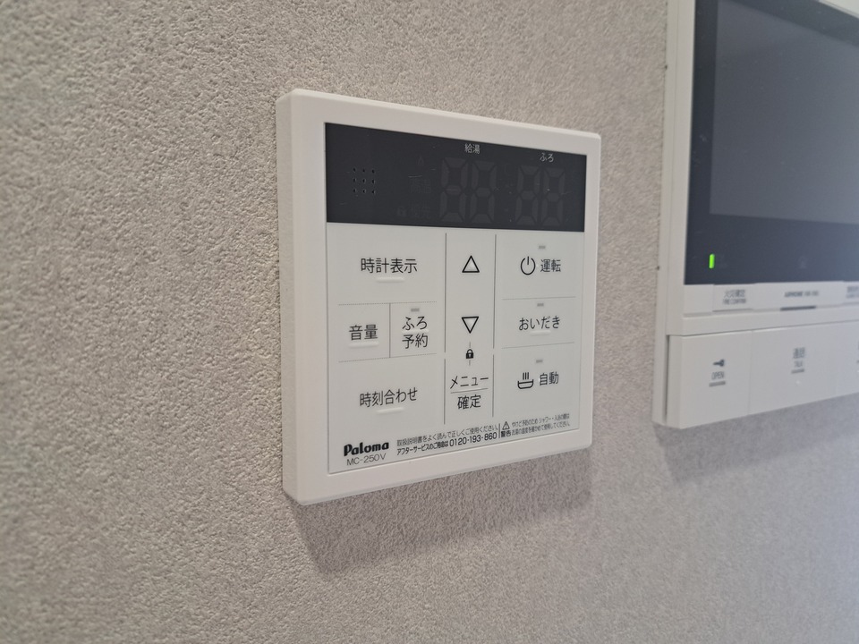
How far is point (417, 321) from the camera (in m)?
0.195
